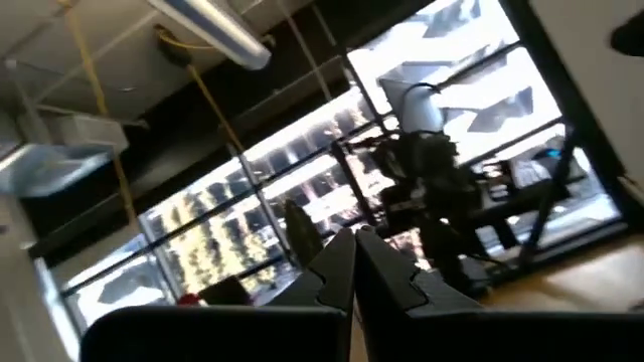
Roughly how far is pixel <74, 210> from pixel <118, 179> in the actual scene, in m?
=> 0.61
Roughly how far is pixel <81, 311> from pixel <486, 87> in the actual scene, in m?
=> 4.76
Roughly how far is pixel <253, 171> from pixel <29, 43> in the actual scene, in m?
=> 1.87
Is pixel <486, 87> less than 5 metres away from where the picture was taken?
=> yes
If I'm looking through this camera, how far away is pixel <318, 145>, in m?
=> 3.17
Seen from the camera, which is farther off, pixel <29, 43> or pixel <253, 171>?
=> pixel <253, 171>
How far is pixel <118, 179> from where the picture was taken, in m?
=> 3.25
